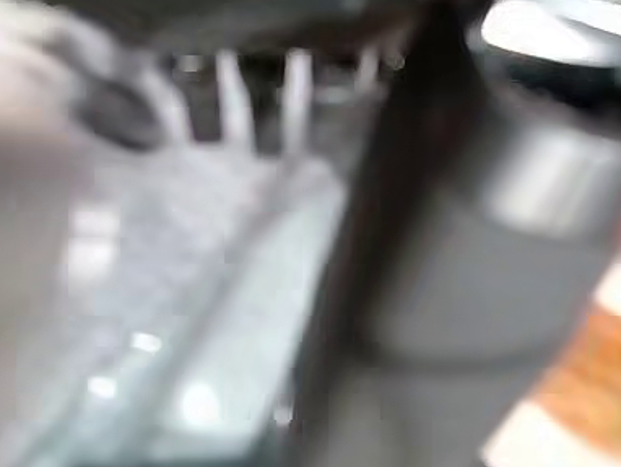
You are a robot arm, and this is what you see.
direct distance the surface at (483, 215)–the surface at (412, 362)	2 cm
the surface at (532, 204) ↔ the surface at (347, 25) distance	3 cm
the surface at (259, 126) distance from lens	13 cm
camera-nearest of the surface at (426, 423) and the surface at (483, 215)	the surface at (483, 215)
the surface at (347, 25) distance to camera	6 cm
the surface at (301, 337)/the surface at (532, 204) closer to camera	the surface at (532, 204)
